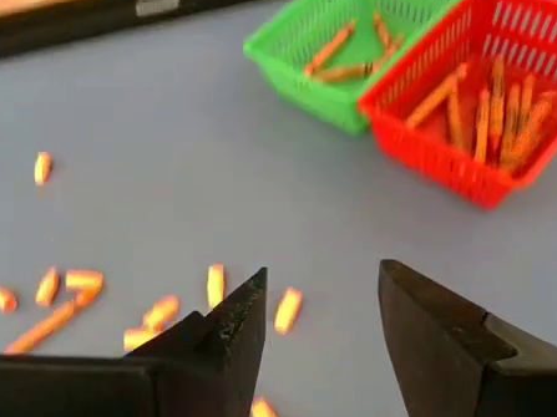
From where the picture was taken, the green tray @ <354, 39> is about 15 inches away.
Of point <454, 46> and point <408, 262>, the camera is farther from point <454, 46>.
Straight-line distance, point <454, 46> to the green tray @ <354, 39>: 4 inches.
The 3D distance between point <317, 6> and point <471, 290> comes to 10 inches.
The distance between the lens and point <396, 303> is 4 inches.
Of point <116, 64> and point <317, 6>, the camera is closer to point <317, 6>.
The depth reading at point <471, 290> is 10 inches.
